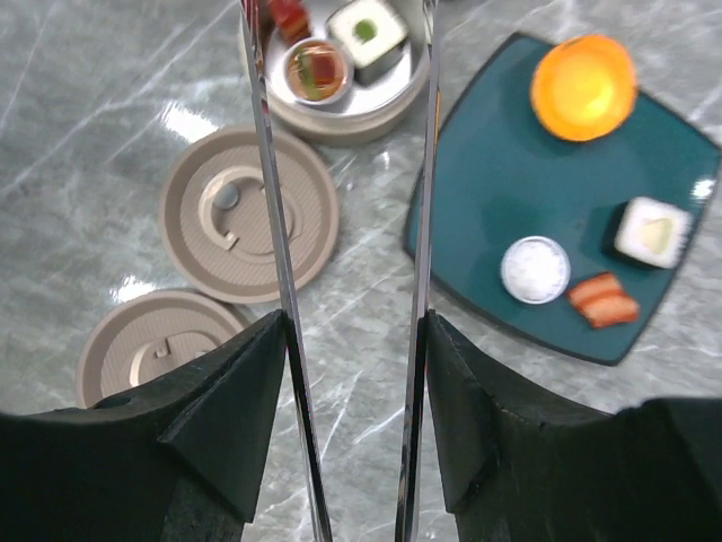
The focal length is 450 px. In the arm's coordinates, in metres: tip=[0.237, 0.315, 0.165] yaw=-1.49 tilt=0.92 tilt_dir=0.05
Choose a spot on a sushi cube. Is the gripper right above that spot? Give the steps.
Sushi cube: at (652, 230)
Spot straight below the gripper: (355, 305)
Error right in the image ≈ 0.190 m
Error up in the image ≈ 0.049 m
Image right, in the arm's axes = (cos(yaw), sin(yaw)) = (cos(-1.49), sin(-1.49)) = (0.081, -0.997)
Image up, in the arm's axes = (-sin(yaw), cos(yaw)) = (0.997, 0.081)
Move = error right × image right + error up × image up = 0.190 × (0.081, -0.997) + 0.049 × (0.997, 0.081) = (0.064, -0.185) m
Target = tip + move = (0.237, 0.315) + (0.064, -0.185) = (0.301, 0.130) m
Length of the move = √(0.064² + (-0.185)²) = 0.196 m
Lined up (within 0.02 m)? 0.196 ≥ 0.02, so no
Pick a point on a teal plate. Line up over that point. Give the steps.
Teal plate: at (512, 181)
Spot straight below the gripper: (355, 305)
Error right in the image ≈ 0.105 m
Error up in the image ≈ 0.084 m
Image right, in the arm's axes = (cos(yaw), sin(yaw)) = (cos(-1.49), sin(-1.49)) = (0.081, -0.997)
Image up, in the arm's axes = (-sin(yaw), cos(yaw)) = (0.997, 0.081)
Move = error right × image right + error up × image up = 0.105 × (0.081, -0.997) + 0.084 × (0.997, 0.081) = (0.092, -0.098) m
Target = tip + move = (0.237, 0.315) + (0.092, -0.098) = (0.329, 0.217) m
Length of the move = √(0.092² + (-0.098)²) = 0.134 m
Lined up before the move (within 0.02 m)? 0.134 ≥ 0.02, so no
